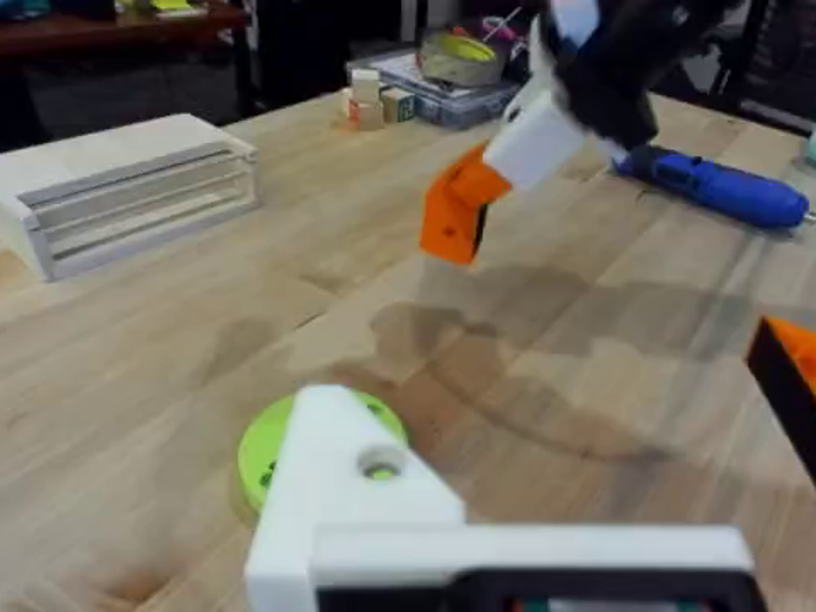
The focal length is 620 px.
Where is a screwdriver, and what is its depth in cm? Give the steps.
Position in the image: (718, 184)
Endpoints: (626, 156), (805, 216)
Span in pixels = √((805 - 626)² + (216 - 156)²) = 189 px
Physical span ≈ 18.8 cm
Distance from the camera = focal length · physical span / span in pixels = 620 · 18.8 / 189 = 61.7 cm
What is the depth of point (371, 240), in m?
0.532
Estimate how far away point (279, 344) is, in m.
0.416
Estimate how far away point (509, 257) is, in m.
0.532
